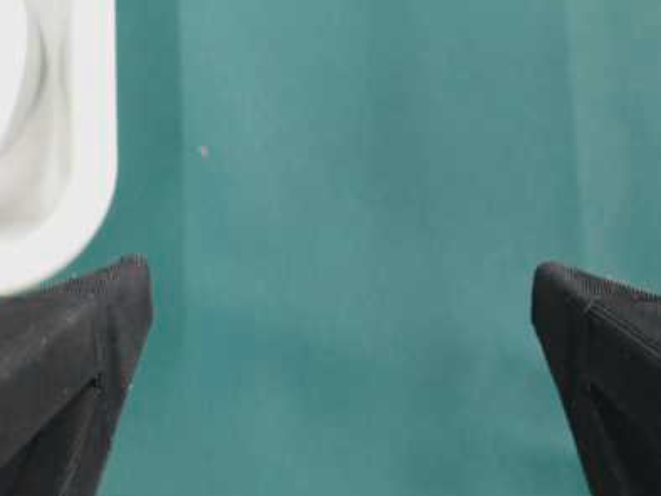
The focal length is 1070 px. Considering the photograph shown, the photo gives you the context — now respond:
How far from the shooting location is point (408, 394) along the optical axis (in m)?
0.28

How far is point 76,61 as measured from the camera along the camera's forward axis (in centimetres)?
26.3

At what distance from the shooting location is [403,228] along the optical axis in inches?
11.51

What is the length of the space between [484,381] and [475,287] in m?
0.03

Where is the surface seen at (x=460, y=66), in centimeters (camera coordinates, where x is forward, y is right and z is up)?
(30.5, 3.7, 5.2)

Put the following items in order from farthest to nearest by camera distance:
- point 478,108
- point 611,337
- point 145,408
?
point 478,108 > point 145,408 > point 611,337

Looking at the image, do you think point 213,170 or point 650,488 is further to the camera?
point 213,170

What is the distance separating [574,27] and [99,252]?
0.489 ft

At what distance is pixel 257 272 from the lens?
28.8 centimetres

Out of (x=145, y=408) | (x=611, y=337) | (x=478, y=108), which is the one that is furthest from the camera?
(x=478, y=108)

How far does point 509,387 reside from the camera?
28.2 cm

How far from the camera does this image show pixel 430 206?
0.965 feet

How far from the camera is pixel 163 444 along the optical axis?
27.7 centimetres

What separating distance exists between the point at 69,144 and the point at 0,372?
15.3 cm

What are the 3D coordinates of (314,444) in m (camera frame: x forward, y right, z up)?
(0.278, -0.004, -0.051)

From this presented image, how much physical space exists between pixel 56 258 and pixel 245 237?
0.188 ft

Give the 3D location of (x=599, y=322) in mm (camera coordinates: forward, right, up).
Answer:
(133, 34, -9)

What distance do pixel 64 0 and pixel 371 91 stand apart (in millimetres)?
87

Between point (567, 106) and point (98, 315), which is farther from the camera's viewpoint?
point (567, 106)

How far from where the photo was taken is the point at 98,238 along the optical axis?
289 mm

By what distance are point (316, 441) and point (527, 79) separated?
0.12 metres

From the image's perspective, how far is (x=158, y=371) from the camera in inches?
11.07

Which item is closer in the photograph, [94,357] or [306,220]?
[94,357]
